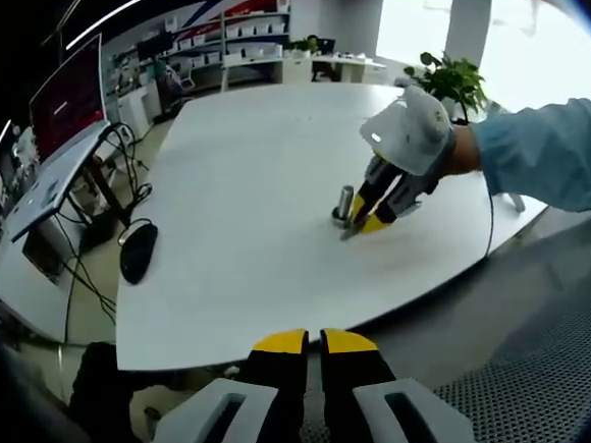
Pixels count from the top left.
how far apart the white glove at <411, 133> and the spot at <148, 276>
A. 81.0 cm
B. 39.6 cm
B. 39.6 cm

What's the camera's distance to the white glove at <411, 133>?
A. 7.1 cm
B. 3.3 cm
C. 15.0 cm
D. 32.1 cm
C. 15.0 cm

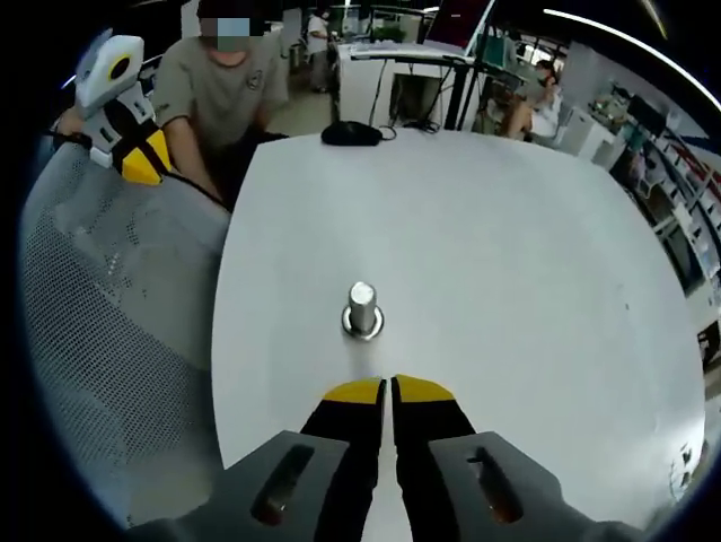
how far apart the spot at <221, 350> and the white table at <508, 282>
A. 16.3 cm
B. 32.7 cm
B. 32.7 cm

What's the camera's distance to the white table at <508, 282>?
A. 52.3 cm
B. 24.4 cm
B. 24.4 cm

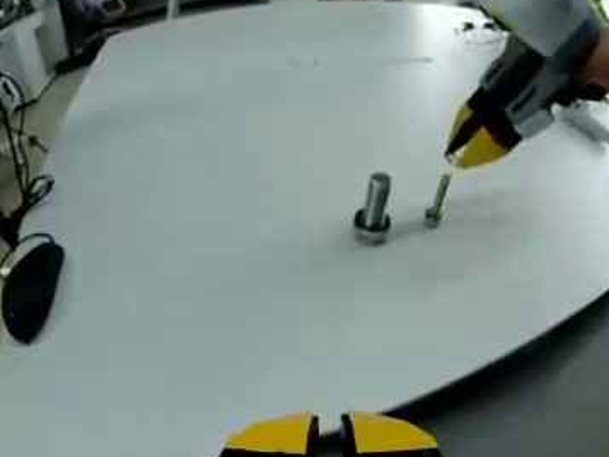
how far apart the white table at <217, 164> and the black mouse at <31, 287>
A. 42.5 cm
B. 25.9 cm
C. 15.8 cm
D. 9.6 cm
B. 25.9 cm

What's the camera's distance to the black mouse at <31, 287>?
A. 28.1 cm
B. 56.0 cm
A. 28.1 cm

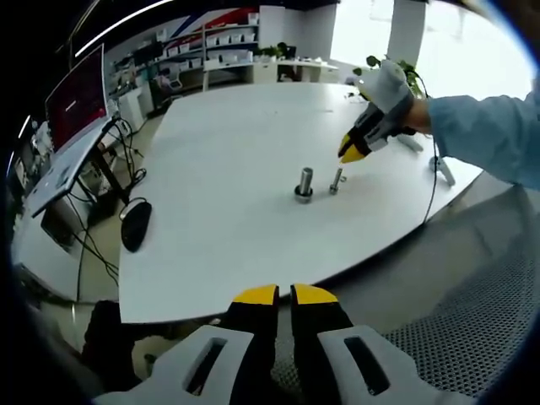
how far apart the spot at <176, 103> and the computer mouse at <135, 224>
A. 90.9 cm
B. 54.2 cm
A. 90.9 cm

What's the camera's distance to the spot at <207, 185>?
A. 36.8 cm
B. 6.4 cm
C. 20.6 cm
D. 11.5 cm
A. 36.8 cm

